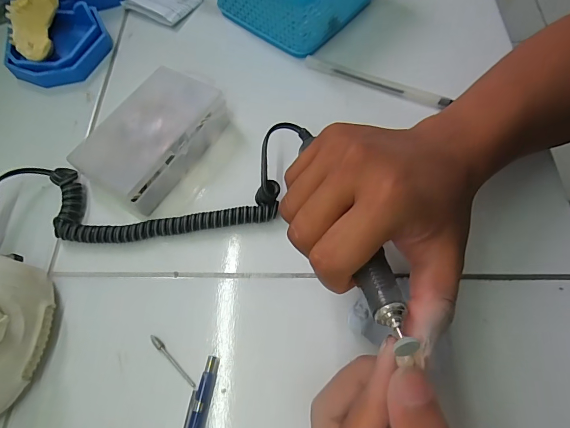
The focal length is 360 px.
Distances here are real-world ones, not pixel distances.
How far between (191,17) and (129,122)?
16.9 cm

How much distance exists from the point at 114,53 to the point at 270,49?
0.525 ft

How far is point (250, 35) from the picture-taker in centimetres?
37.5

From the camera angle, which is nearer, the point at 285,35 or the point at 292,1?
the point at 292,1

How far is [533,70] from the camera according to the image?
25.3 centimetres

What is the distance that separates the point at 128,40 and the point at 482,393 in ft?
1.45

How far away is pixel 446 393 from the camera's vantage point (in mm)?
238

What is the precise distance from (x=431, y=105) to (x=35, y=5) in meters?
0.38

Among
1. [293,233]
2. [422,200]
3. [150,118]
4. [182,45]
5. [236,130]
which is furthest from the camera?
[182,45]

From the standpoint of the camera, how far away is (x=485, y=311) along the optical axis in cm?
25.4

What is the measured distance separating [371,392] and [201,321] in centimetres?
14.1

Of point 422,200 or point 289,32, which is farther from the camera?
point 289,32

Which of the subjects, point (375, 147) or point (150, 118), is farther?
point (150, 118)

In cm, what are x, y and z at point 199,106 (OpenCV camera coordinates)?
(-7.0, -8.9, 30.0)

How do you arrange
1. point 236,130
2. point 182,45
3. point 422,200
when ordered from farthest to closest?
point 182,45 → point 236,130 → point 422,200

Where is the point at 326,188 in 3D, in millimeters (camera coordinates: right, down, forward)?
(21, -13, 186)

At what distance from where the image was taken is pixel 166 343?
0.25 metres

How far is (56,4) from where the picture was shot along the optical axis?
34.0cm

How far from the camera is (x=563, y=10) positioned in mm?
1617

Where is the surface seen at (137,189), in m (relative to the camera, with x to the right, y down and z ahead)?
(-0.115, -0.019, 0.281)

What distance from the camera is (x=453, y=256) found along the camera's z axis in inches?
6.90

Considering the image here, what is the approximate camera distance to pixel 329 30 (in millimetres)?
356

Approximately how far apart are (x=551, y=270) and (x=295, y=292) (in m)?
0.19
